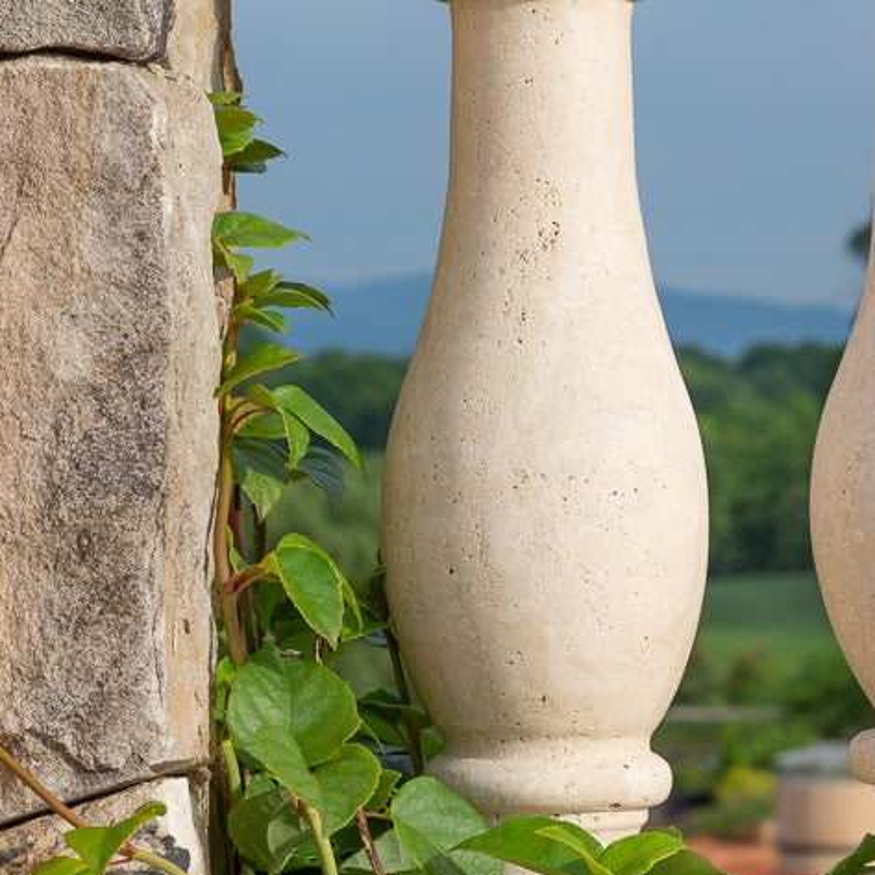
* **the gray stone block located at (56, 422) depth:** 37.7 in
